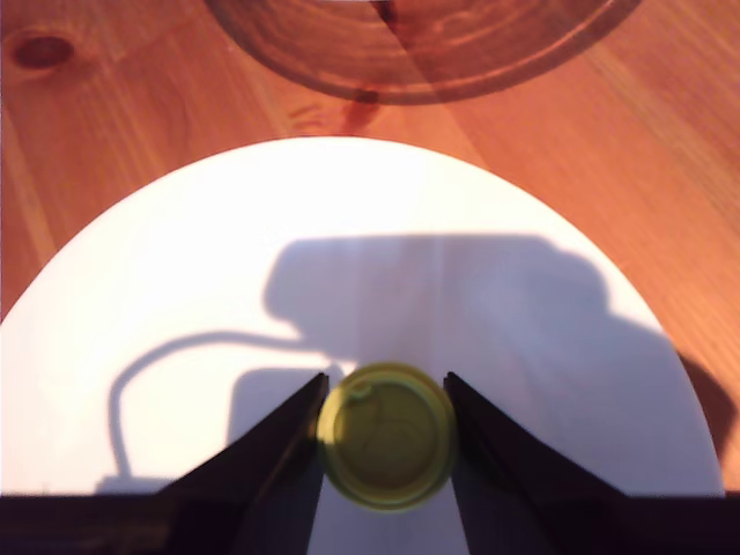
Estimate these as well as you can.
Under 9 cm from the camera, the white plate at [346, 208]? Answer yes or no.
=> No.
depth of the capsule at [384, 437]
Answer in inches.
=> 4.4 in.
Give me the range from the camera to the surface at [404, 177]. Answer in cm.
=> 15.3 cm.
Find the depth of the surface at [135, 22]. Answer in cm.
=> 20.8 cm.
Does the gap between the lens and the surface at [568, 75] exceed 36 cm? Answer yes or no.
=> No.
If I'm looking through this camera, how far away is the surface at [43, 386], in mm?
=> 153 mm.
